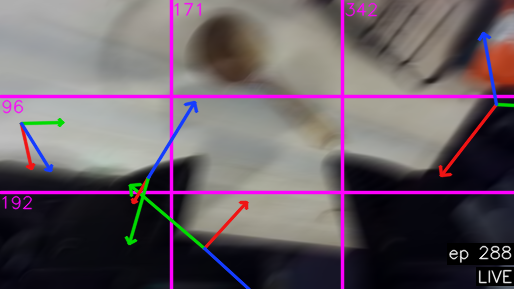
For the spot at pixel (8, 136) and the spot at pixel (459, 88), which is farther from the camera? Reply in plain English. The spot at pixel (459, 88) is deeper.
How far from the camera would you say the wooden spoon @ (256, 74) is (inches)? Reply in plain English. 13.2 inches, roughly.
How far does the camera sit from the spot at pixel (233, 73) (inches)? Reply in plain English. The spot at pixel (233, 73) sits about 12.8 inches away.
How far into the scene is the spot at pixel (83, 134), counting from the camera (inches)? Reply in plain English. Somewhere near 12.5 inches.
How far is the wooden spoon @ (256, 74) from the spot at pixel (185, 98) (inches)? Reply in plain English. About 3.4 inches, straight-line.
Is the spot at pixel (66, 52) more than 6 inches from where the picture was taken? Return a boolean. true
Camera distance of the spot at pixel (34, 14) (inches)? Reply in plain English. The spot at pixel (34, 14) sits about 10.2 inches away.
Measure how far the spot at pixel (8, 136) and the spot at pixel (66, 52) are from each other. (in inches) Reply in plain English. 4.3 inches
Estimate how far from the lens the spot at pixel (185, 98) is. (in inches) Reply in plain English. About 13.0 inches.
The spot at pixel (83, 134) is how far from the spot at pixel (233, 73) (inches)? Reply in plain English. That's roughly 6.9 inches.
